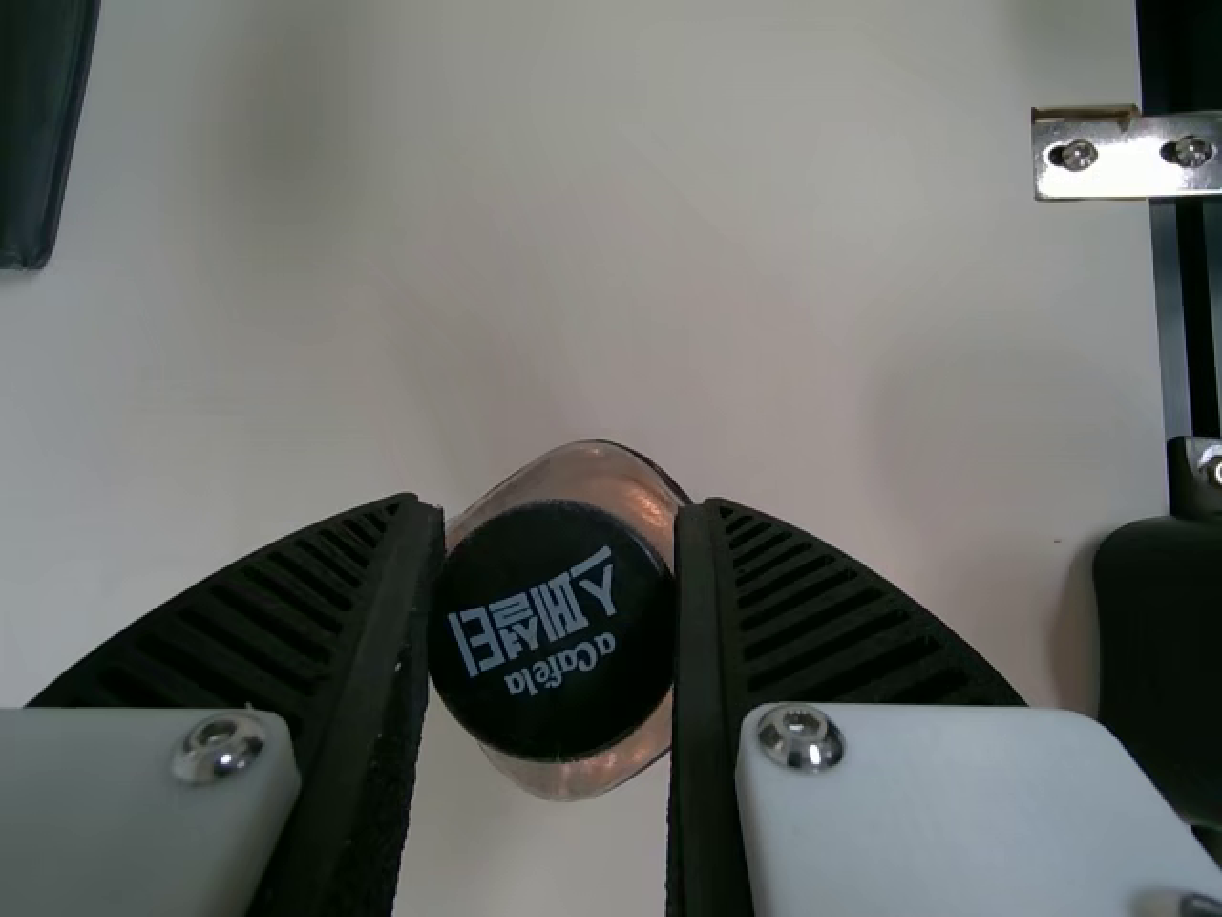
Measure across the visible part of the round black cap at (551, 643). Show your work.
True size: about 3.8 cm
Endpoints: (551, 503), (551, 759)
Size in the image = 759 - 503 = 256 px
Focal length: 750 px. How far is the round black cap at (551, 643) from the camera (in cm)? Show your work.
Depth = focal length * true size / size in the image = 750 * 3.8 / 256 = 11.1 cm
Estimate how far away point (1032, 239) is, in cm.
27.7
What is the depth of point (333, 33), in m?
0.335
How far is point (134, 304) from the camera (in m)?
0.326
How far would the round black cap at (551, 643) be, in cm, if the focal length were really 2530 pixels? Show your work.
Depth = focal length * true size / size in the image = 2530 * 3.8 / 256 = 37.6 cm
